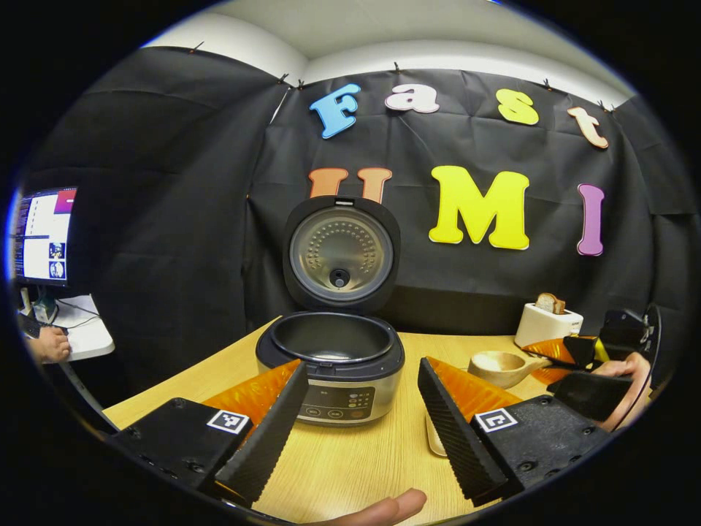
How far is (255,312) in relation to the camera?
88.6cm

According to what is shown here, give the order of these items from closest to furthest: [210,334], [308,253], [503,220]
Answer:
[308,253] < [503,220] < [210,334]

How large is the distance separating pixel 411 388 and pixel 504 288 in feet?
1.54

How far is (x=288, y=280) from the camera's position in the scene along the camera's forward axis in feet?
1.41

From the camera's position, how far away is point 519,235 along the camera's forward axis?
1.875ft

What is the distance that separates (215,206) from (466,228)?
89.9 centimetres

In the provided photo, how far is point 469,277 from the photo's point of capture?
2.129 feet

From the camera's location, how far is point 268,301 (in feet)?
2.88

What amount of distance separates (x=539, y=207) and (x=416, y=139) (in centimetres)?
50.2

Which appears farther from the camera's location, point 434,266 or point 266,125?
point 266,125

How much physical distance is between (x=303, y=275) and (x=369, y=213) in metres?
0.18

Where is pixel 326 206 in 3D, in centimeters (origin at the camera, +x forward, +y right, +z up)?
(38.2, -4.2, 10.9)

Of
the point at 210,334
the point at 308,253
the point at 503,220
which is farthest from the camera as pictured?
the point at 210,334

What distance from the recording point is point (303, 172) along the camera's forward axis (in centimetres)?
85.7

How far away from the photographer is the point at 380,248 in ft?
1.34

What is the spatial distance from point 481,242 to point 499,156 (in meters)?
0.35

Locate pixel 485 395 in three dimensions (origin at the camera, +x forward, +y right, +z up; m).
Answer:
(0.081, 0.064, -0.074)

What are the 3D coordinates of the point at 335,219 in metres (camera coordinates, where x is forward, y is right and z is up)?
(0.396, -0.027, 0.086)

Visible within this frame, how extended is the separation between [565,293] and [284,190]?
1.11 meters

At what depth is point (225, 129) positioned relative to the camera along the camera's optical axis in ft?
2.34

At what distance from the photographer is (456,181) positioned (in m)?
0.65

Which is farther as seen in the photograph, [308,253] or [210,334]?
[210,334]
